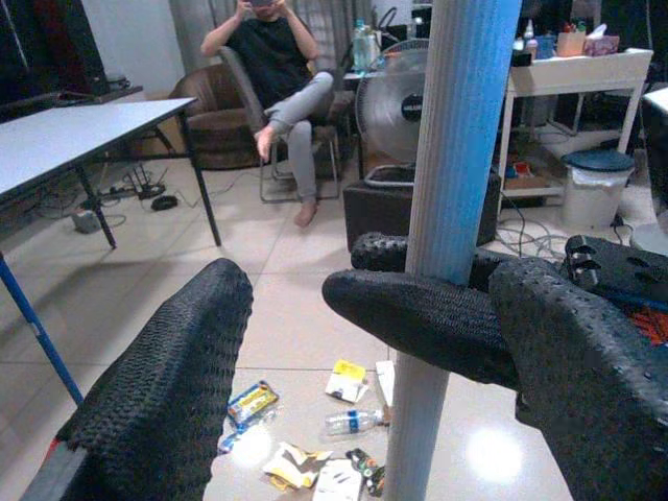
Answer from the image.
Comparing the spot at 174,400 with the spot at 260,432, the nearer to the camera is the spot at 174,400.
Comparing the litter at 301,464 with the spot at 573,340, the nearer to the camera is the spot at 573,340.
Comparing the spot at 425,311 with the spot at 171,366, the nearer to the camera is the spot at 171,366.
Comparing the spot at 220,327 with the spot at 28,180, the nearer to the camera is the spot at 220,327.
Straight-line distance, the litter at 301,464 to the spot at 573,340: 103.0 cm.
